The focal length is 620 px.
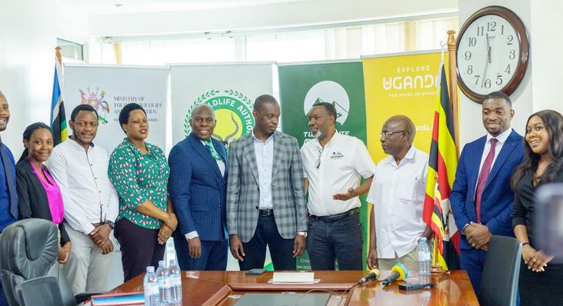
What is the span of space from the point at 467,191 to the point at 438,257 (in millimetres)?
467

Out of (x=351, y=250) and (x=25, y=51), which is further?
(x=25, y=51)

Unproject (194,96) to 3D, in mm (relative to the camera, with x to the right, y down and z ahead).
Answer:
(-836, -541, 5940)

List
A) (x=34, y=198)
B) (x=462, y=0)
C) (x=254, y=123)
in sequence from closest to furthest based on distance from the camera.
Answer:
1. (x=34, y=198)
2. (x=462, y=0)
3. (x=254, y=123)

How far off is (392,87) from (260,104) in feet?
5.53

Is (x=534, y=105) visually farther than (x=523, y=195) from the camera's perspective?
Yes

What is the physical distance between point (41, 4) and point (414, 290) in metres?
5.12

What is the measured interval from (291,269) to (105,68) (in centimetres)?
272

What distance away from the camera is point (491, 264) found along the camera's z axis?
307 centimetres

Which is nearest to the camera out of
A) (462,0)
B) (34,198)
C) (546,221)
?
(546,221)

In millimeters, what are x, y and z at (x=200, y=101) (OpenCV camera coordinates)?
(-777, -497, 5936)

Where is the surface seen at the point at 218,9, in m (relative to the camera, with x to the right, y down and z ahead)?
(-0.74, -1.70, 7.37)

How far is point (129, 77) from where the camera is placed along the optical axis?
5.85m

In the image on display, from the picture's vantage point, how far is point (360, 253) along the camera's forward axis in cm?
450

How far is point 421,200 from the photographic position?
4.01 meters

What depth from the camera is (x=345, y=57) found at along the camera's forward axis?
7128 mm

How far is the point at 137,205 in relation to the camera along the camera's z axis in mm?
4169

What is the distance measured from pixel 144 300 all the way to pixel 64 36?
16.3 ft

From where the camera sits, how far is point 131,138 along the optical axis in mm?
4318

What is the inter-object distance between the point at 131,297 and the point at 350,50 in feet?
16.1

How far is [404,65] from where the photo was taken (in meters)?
5.55

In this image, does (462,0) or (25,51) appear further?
(25,51)

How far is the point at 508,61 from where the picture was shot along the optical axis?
440cm
